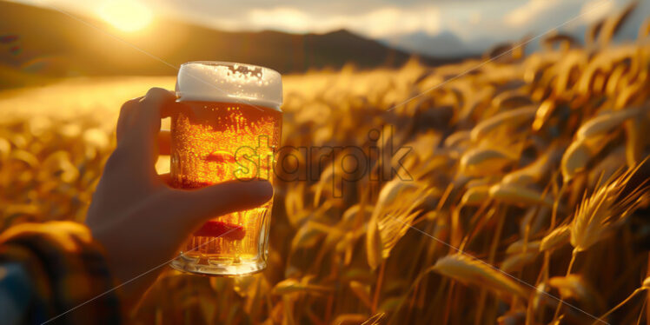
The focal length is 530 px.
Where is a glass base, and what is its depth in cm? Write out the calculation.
Location: (217, 267)
Edge pixels: (169, 264), (265, 268)
Size in the image = √((265 - 169)² + (268 - 264)²) = 96 px
Physical size ≈ 6.9 cm
Distance from the camera = focal length × physical size / size in the image = 530 × 6.9 / 96 = 38.1 cm
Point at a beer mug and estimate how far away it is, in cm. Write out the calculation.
Location: (224, 155)
Edge pixels: (224, 274), (228, 63)
Size in the image = √((228 - 224)² + (274 - 63)²) = 211 px
Physical size ≈ 14.6 cm
Distance from the camera = focal length × physical size / size in the image = 530 × 14.6 / 211 = 36.7 cm
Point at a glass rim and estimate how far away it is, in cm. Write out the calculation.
Location: (233, 92)
Edge pixels: (176, 79), (281, 89)
Size in the image = √((281 - 176)² + (89 - 79)²) = 105 px
Physical size ≈ 7.4 cm
Distance from the camera = focal length × physical size / size in the image = 530 × 7.4 / 105 = 37.4 cm
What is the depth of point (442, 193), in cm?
50.9
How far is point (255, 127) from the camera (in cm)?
35.9
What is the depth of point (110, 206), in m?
0.32
